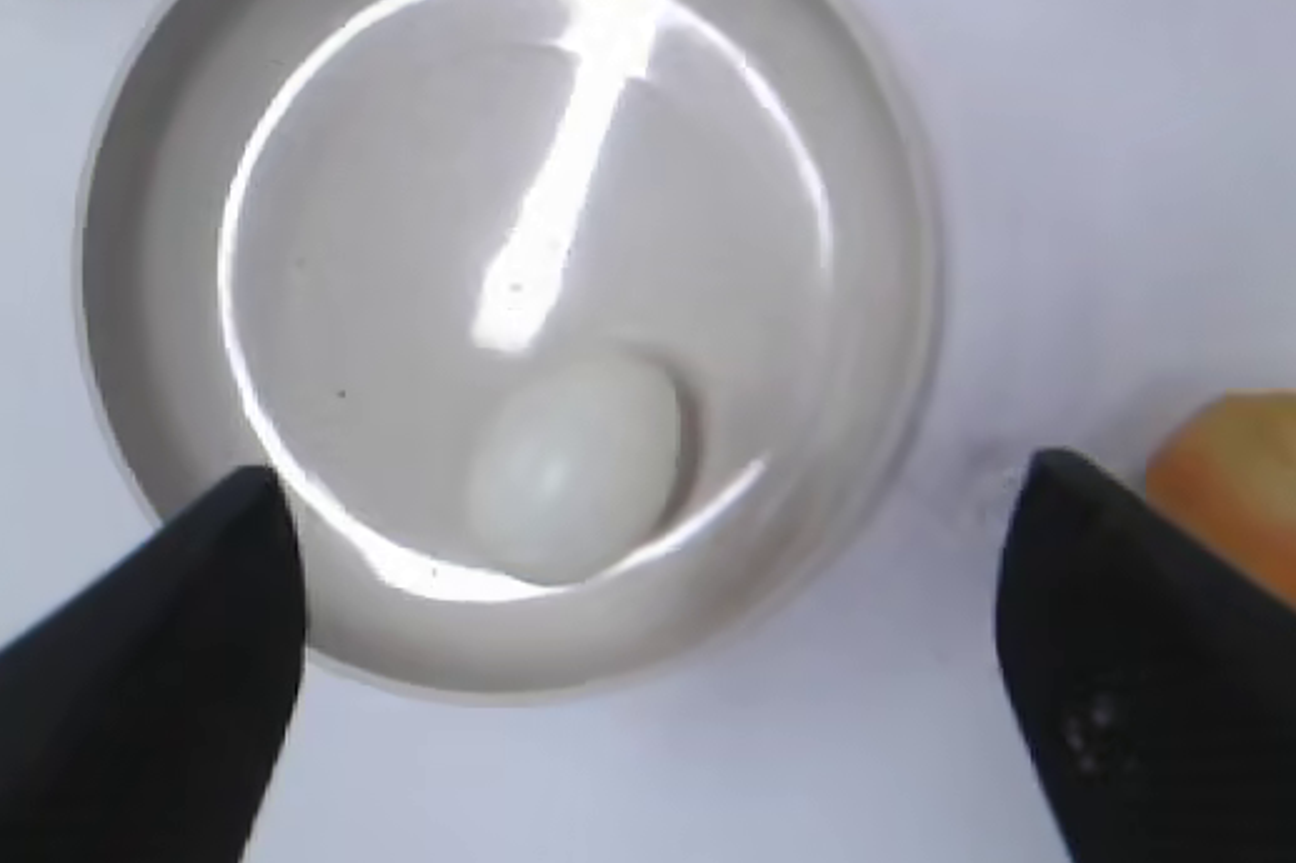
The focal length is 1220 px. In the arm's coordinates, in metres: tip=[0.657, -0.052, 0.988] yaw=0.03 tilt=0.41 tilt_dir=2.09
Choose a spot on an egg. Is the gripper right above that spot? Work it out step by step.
Egg: at (579, 469)
Spot straight below the gripper: (797, 357)
Gap right in the image ≈ -0.048 m
Gap up in the image ≈ -0.023 m
Image right, in the arm's axes = (cos(yaw), sin(yaw)) = (cos(0.03), sin(0.03)) = (1.000, 0.030)
Image up, in the arm's axes = (-sin(yaw), cos(yaw)) = (-0.030, 1.000)
Move = gap right × image right + gap up × image up = -0.048 × (1.000, 0.030) + (-0.023) × (-0.030, 1.000) = (-0.047, -0.024) m
New position = tip + move = (0.657, -0.052) + (-0.047, -0.024) = (0.610, -0.076) m
Distance to move = √((-0.047)² + (-0.024)²) = 0.053 m
Lined up (within 0.02 m)? 0.053 ≥ 0.02, so no
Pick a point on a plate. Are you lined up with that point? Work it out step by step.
Plate: at (168, 151)
Spot straight below the gripper: (797, 357)
Gap right in the image ≈ -0.166 m
Gap up in the image ≈ 0.053 m
Image right, in the arm's axes = (cos(yaw), sin(yaw)) = (cos(0.03), sin(0.03)) = (1.000, 0.030)
Image up, in the arm's axes = (-sin(yaw), cos(yaw)) = (-0.030, 1.000)
Move = gap right × image right + gap up × image up = -0.166 × (1.000, 0.030) + 0.053 × (-0.030, 1.000) = (-0.168, 0.048) m
New position = tip + move = (0.657, -0.052) + (-0.168, 0.048) = (0.489, -0.004) m
Distance to move = √((-0.168)² + 0.048²) = 0.175 m
Lined up (within 0.02 m)? 0.175 ≥ 0.02, so no
